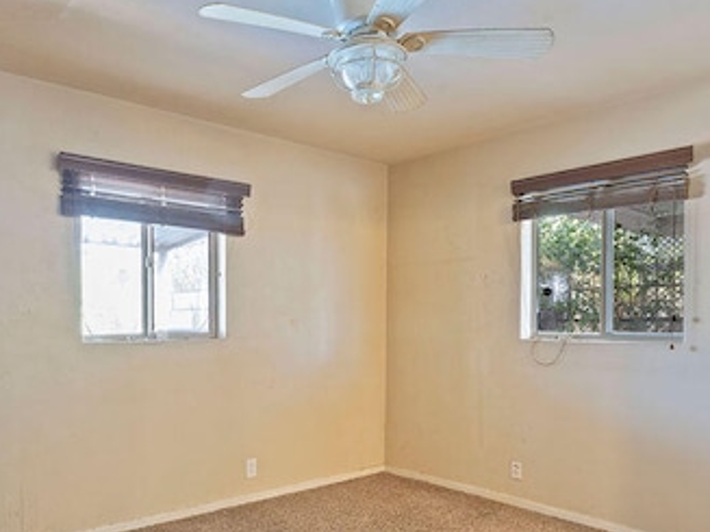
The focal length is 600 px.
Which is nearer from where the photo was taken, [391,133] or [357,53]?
[357,53]

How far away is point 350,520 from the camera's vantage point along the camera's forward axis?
348cm

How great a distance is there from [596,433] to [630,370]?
1.39 feet

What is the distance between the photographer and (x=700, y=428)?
10.6ft

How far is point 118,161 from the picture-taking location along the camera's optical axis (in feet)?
10.8

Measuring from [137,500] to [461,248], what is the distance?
2.68 metres

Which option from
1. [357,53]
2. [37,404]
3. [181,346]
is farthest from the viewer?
[181,346]

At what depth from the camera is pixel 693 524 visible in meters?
3.19

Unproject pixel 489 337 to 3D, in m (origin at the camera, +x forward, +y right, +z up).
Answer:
(4.10, 0.88, -0.49)

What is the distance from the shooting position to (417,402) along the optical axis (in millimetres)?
4494

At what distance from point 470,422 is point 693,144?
208cm

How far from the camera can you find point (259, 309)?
3949 mm

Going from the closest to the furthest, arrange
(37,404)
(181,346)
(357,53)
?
1. (357,53)
2. (37,404)
3. (181,346)

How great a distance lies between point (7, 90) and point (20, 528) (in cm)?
222

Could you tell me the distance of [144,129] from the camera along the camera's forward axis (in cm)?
346

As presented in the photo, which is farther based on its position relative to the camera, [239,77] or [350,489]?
[350,489]

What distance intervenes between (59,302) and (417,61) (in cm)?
217

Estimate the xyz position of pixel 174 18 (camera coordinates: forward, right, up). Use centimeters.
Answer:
(250, -74, 99)

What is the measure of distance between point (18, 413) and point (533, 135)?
3.41 m

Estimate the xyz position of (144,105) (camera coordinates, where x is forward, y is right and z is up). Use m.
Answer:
(3.45, -1.22, 0.91)

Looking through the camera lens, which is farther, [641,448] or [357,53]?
[641,448]

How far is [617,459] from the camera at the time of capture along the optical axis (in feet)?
11.4

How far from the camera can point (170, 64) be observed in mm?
2918
